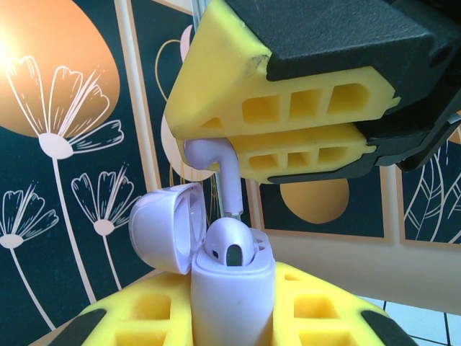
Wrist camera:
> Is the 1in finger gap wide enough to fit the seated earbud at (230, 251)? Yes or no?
Yes
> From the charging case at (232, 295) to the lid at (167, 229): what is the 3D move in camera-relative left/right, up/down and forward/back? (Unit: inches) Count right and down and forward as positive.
-0.6, -0.5, 0.3
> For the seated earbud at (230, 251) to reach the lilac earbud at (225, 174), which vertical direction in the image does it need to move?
up
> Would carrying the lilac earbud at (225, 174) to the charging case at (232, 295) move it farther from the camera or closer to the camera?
closer
